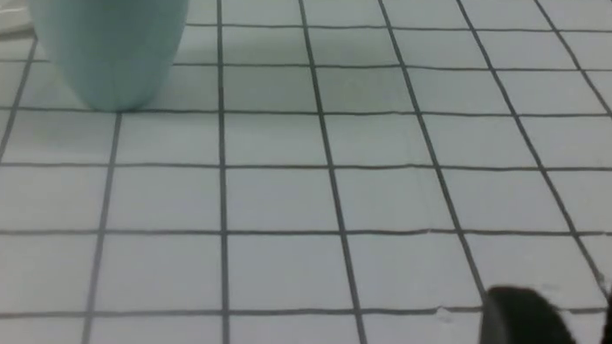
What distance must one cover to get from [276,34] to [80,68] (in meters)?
0.120

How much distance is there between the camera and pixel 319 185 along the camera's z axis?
1.095 ft

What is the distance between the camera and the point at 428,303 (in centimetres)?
29.1

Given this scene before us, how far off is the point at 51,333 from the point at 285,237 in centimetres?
9.3

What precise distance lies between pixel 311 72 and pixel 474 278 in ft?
0.470

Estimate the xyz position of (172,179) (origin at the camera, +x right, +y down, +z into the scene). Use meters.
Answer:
(-0.056, 0.003, 0.329)

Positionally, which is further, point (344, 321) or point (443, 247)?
point (443, 247)

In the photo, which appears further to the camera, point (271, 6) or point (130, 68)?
point (271, 6)

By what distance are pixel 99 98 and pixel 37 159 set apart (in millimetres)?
40

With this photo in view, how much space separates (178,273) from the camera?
0.292 metres

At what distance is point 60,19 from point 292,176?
0.376ft

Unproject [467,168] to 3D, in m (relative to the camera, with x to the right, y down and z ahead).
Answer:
(0.071, -0.001, 0.349)

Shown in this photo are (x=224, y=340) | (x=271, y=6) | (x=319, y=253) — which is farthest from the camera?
(x=271, y=6)

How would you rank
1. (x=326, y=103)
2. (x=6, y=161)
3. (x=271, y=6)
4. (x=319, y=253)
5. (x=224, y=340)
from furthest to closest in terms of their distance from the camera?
(x=271, y=6) > (x=326, y=103) > (x=6, y=161) > (x=319, y=253) > (x=224, y=340)

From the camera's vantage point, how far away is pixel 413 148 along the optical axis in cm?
35.7

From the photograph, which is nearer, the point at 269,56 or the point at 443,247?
the point at 443,247

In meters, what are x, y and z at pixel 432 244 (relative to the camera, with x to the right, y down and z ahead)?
(0.050, 0.028, 0.313)

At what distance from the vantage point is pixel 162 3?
32.1 centimetres

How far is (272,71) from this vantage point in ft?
1.292

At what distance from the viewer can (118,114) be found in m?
0.357

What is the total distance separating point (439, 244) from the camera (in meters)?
0.314

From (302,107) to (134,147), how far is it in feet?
0.267

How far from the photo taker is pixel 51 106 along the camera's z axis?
35.8 centimetres
